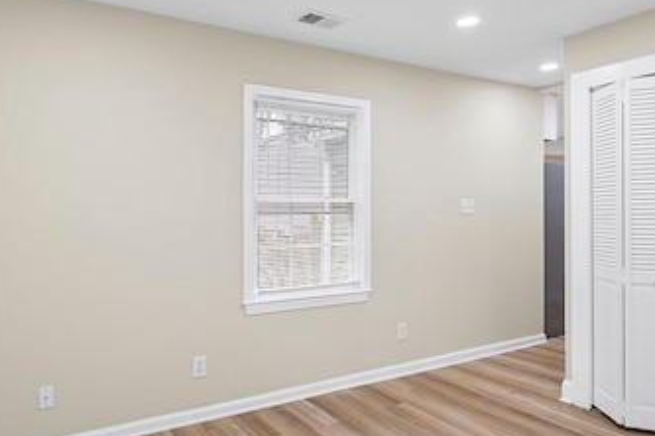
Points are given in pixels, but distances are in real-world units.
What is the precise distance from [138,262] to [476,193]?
9.93ft

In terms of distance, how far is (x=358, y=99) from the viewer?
12.8ft

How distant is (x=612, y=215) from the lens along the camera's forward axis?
322 cm

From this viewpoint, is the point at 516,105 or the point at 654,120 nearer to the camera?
the point at 654,120

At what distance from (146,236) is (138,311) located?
442 millimetres

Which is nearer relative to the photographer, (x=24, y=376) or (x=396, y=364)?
(x=24, y=376)

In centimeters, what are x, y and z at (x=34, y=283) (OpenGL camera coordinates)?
(-157, -35, -262)

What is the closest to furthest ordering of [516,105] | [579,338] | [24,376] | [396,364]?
[24,376]
[579,338]
[396,364]
[516,105]

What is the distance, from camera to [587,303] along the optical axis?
11.2 feet

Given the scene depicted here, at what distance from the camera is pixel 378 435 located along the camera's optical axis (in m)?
3.03

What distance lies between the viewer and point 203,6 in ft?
9.55

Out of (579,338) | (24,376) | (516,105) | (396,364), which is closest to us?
(24,376)

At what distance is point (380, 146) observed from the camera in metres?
4.00

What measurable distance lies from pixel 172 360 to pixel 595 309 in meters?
2.71

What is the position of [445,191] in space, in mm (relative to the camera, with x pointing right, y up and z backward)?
(1000, 235, -4409)

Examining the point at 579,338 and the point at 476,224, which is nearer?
the point at 579,338

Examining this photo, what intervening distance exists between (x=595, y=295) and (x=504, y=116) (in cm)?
206

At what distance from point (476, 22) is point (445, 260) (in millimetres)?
1981

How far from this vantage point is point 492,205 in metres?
4.76

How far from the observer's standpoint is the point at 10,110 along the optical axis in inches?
100.0

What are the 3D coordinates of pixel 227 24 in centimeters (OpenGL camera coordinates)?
(-66, 126, -320)

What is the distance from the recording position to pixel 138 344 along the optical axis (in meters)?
2.95

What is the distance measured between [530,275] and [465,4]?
2.97 m
